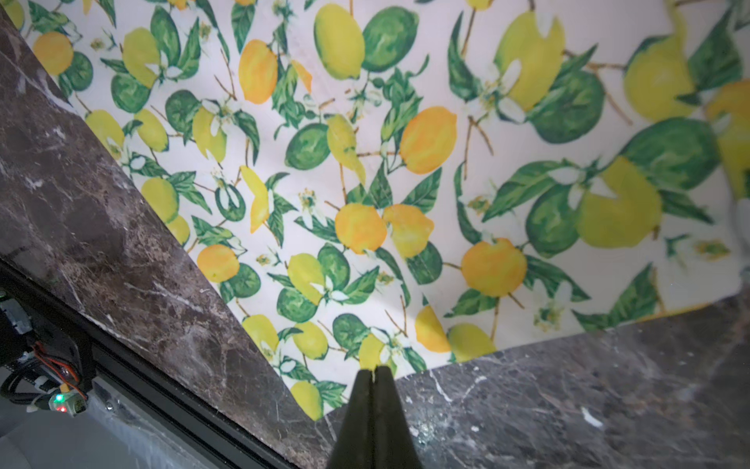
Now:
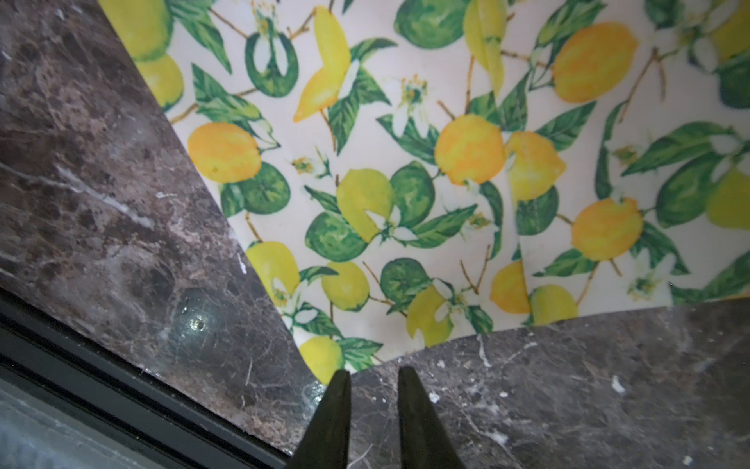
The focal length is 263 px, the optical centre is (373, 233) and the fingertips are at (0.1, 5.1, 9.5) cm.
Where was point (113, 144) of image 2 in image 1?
[174, 265]
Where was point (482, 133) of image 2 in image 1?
[362, 214]
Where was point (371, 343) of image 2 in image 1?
[338, 384]
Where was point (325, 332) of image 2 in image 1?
[304, 378]
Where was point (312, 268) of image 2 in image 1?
[285, 330]
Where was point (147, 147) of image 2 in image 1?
[189, 263]
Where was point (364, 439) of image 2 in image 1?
out of view
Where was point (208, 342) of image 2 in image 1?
[248, 388]
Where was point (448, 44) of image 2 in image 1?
[322, 161]
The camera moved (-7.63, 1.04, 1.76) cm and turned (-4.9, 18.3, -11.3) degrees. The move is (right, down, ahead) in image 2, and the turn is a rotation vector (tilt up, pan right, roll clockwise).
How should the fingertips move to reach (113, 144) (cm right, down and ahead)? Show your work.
Match in image 1: (174, 265)
Lens distortion: small
Without the rotation = (174, 265) rotated by (4.9, -18.3, 11.3) degrees = (-9, 184)
Shift in x = -9 - 113 = -122 px
Pixels from centre = -9 - 373 = -382 px
Depth = (focal length · move right - pixels from centre · move ahead) / shift = (263 · (-7.63) - (-382) · 1.76) / (-122) = (-2006.69 - (-672.32)) / (-122) = -1334.37 / (-122) = 10.9 cm
Right of the camera ≈ -10.8 cm
Down from the camera ≈ -3.5 cm
From the fingertips = (right, down, depth) - fingertips = (-10.8, -3.5, 10.9) - (0.1, 5.1, 9.5) = (-10.9, -8.6, 1.4) cm
Between the fingers? no
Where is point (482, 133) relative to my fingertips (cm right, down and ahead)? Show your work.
Match in image 1: (362, 214)
Lens distortion: small
Without the rotation = (362, 214) rotated by (4.9, -18.3, 11.3) degrees = (280, 178)
Shift in x = 280 - 482 = -202 px
Pixels from centre = 280 - 373 = -93 px
Depth = (focal length · move right - pixels from centre · move ahead) / shift = (263 · (-7.63) - (-93) · 1.76) / (-202) = (-2006.69 - (-163.68)) / (-202) = -1843.01 / (-202) = 9.1 cm
Right of the camera ≈ 3.8 cm
Down from the camera ≈ -3.3 cm
From the fingertips = (right, down, depth) - fingertips = (3.8, -3.3, 9.1) - (0.1, 5.1, 9.5) = (3.7, -8.4, -0.4) cm
Between the fingers? no
